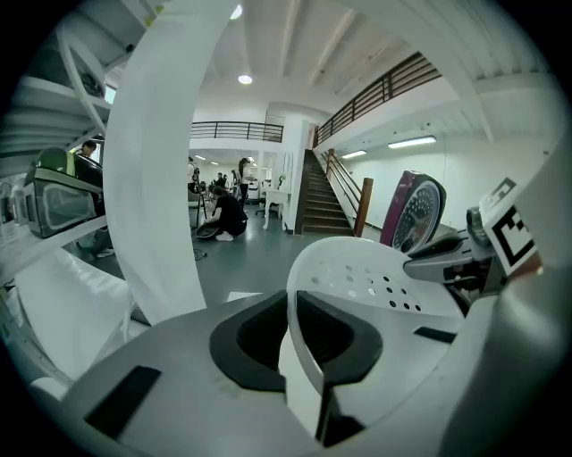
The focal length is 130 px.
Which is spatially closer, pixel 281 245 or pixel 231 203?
pixel 231 203

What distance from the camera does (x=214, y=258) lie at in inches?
58.76

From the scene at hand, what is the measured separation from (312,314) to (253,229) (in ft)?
8.292

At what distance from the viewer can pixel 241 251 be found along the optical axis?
1759 mm

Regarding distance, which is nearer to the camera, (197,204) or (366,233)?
(197,204)

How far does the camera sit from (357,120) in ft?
8.350

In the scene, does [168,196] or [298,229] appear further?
[298,229]

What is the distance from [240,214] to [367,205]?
2.463 metres

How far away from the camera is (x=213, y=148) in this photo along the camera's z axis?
4.672 m

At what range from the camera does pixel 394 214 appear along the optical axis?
24.7 cm

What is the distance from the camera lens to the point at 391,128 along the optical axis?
6.609ft

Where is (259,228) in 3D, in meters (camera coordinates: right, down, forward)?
(-0.596, 0.033, 2.661)

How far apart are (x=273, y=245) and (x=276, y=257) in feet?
1.041

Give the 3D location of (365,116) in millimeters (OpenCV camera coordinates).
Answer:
(1720, -2477, 2269)

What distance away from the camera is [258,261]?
162.5 cm

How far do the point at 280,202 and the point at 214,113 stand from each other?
528.0cm

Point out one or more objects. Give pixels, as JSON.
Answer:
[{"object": "steamer tray", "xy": [357, 278]}]

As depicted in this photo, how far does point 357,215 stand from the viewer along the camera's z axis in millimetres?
2707
